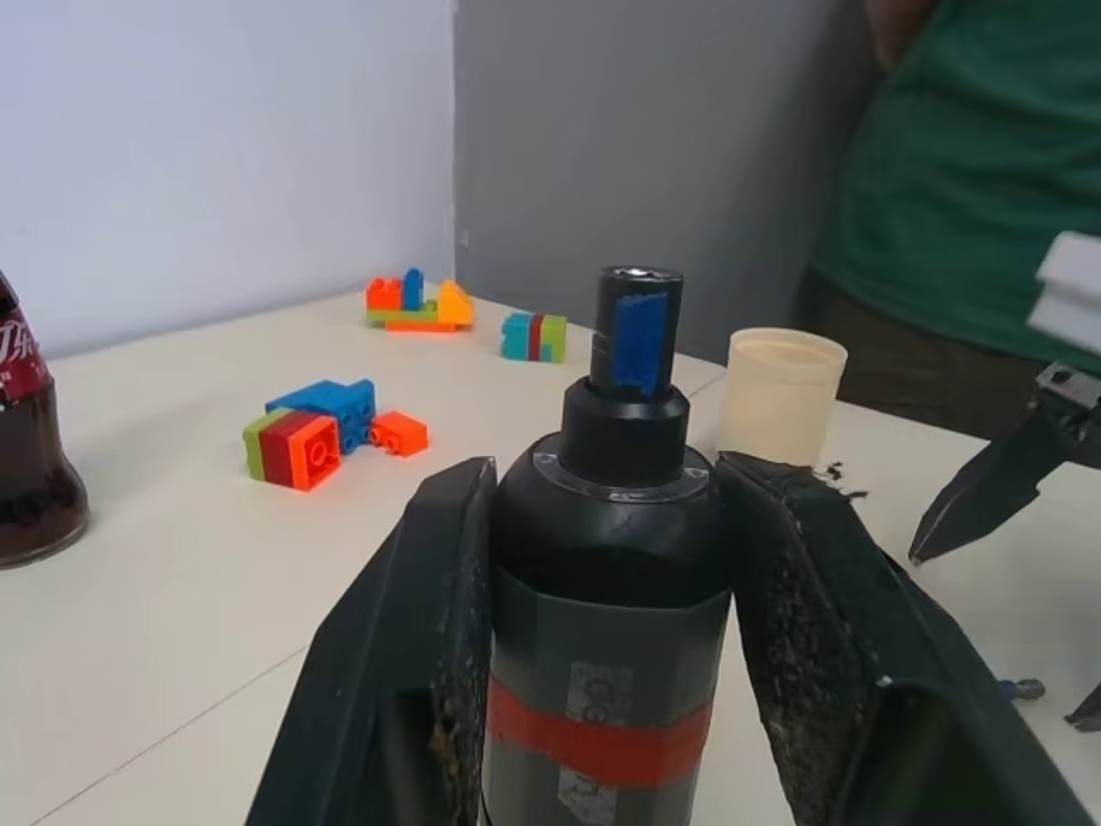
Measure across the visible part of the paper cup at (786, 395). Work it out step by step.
Real size ≈ 5.8 cm
Opposite edges: (728, 383), (832, 406)
Size in pixels = sqrt((832 - 728)^2 + (406 - 383)^2) = 107 px
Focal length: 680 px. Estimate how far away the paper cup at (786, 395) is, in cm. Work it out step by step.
Depth = focal length * real size / size in pixels = 680 * 5.8 / 107 = 36.9 cm
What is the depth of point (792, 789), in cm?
7.3
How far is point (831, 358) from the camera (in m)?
0.383
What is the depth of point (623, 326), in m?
0.082
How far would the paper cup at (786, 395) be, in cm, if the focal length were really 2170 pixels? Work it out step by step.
Depth = focal length * real size / size in pixels = 2170 * 5.8 / 107 = 117.6 cm
